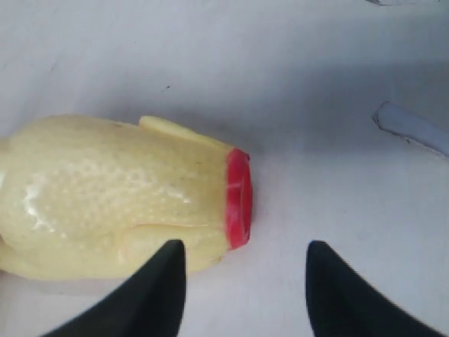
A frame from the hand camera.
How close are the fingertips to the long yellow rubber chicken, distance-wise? The long yellow rubber chicken sits 3.4 inches from the gripper's fingertips.
